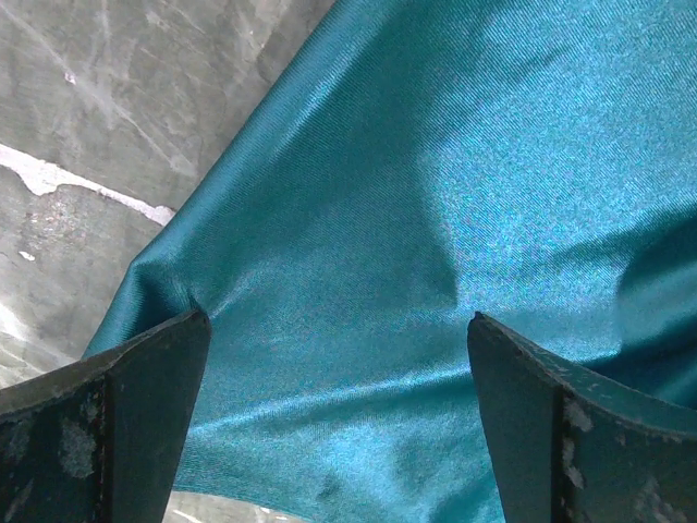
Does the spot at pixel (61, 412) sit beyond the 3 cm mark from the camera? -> Yes
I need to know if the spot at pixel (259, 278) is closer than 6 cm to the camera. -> No
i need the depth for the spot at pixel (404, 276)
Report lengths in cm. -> 15.2 cm
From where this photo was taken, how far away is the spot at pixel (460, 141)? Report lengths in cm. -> 13.5 cm
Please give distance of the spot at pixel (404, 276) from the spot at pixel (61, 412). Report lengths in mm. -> 102 mm
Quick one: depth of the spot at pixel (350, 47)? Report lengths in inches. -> 4.7 in
